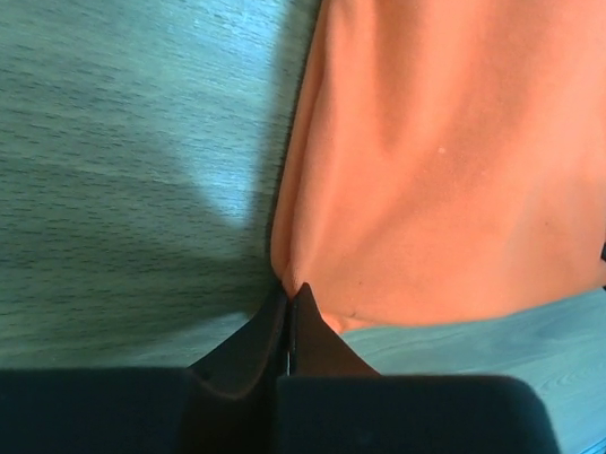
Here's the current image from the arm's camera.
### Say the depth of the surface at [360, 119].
approx. 133 mm

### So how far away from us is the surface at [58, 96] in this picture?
approx. 93 mm

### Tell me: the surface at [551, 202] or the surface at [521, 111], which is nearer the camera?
the surface at [521, 111]

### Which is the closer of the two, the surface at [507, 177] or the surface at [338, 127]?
the surface at [338, 127]

